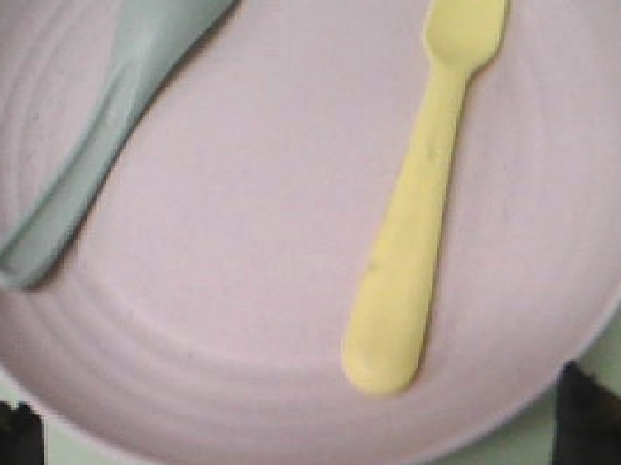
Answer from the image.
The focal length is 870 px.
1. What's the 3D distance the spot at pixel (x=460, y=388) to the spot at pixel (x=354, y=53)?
4.8 inches
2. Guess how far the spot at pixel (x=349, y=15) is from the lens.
12.0 inches
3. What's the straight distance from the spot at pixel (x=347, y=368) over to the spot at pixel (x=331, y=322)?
0.7 inches
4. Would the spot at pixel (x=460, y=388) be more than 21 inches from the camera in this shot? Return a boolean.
false
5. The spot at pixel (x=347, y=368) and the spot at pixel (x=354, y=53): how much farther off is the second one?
1.8 inches
